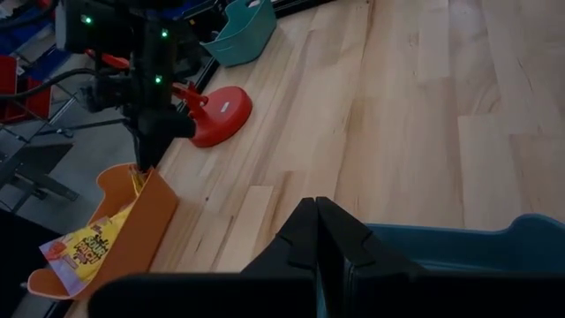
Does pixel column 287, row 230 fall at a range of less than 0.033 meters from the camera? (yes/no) No
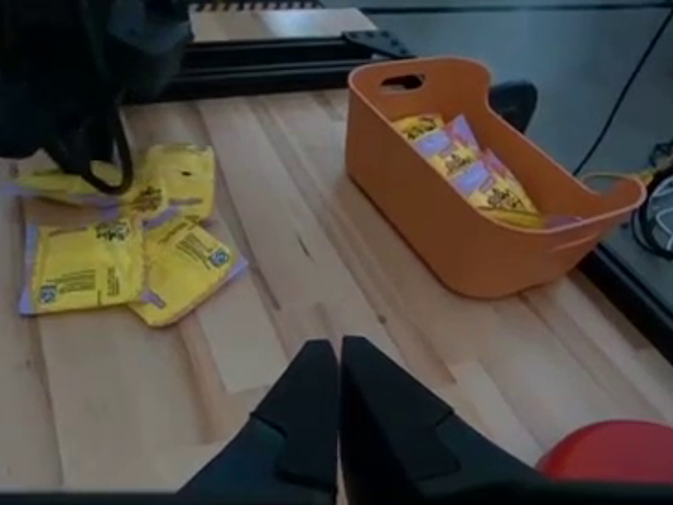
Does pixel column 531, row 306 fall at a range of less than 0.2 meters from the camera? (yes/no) No
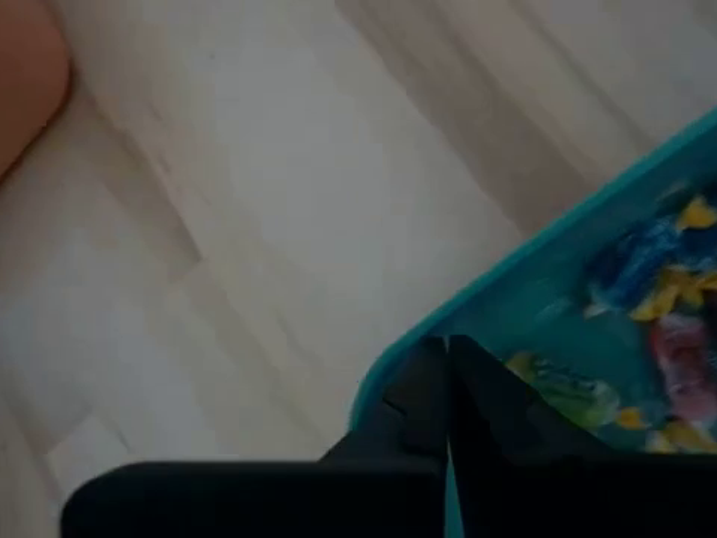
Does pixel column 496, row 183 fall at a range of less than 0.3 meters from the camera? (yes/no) Yes
